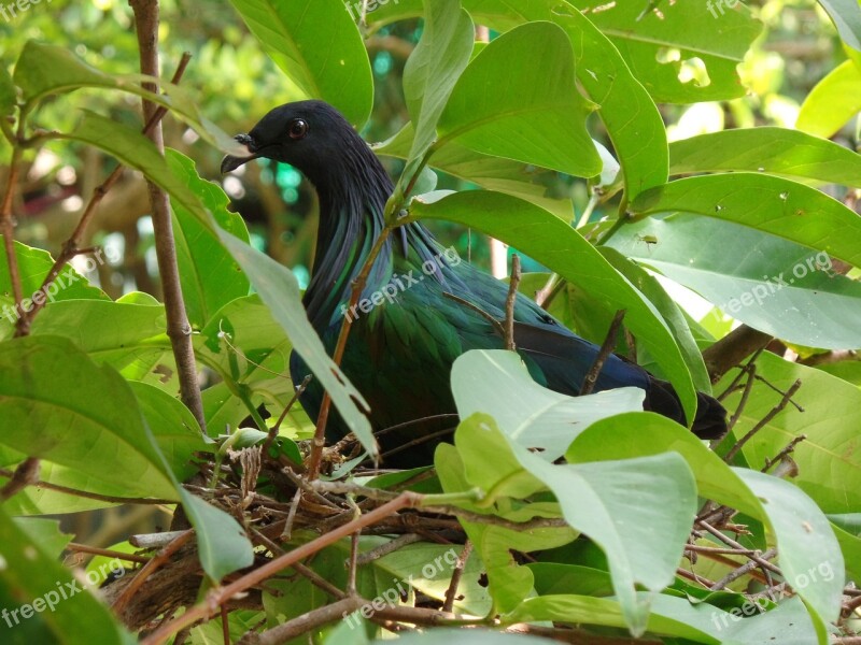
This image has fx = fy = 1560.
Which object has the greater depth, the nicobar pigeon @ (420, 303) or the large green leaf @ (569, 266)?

The more distant is the nicobar pigeon.

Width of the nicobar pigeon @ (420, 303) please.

Around 13.4 cm across.

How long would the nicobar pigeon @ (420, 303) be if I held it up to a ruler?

Best guess, 35.9 cm.

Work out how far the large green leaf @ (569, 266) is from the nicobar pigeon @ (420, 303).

roughly 19.0 cm

